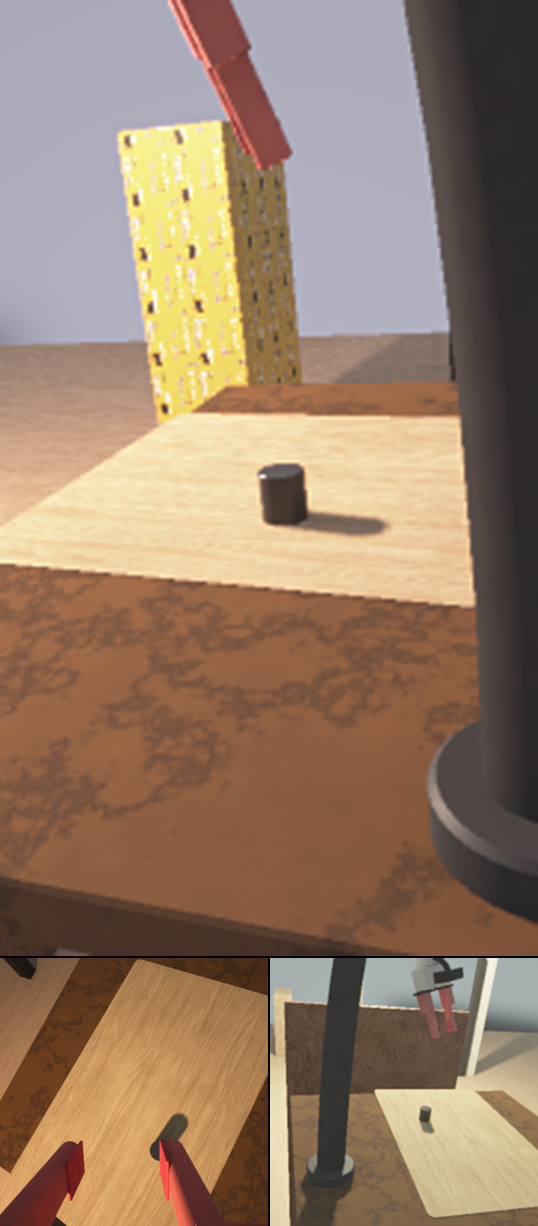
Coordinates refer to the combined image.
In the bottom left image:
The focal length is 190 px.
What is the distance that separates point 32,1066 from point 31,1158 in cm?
19.3

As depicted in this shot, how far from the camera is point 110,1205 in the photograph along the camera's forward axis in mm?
328

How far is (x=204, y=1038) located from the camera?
362 mm

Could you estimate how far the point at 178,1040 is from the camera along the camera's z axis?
1.214ft

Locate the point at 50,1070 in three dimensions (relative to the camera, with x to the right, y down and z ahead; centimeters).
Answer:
(-18.1, -4.8, 40.9)

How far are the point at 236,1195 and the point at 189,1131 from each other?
0.116 meters

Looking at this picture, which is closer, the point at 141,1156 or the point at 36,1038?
the point at 141,1156

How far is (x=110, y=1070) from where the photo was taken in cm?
38.2

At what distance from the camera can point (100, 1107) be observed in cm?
36.9

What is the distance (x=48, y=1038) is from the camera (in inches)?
16.82

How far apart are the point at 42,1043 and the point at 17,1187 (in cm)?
119.6

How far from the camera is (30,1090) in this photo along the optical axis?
406 millimetres

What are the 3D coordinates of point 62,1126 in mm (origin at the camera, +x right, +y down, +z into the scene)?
(-142, 69, 375)

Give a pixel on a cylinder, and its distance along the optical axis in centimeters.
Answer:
[155,1150], 30.2 centimeters

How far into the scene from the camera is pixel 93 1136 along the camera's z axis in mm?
359

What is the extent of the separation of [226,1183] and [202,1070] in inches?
7.51

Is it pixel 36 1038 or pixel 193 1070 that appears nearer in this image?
pixel 193 1070
